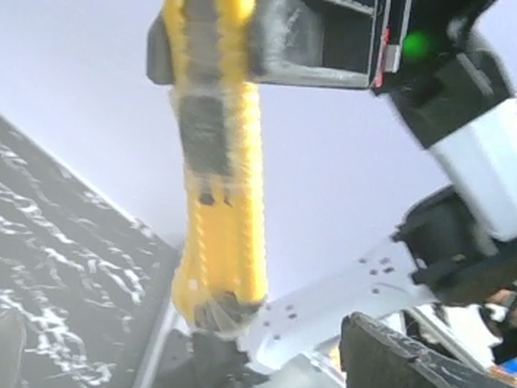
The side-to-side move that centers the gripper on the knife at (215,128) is 1.0 centimetres right.
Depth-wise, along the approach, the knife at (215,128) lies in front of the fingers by 3.9 centimetres.
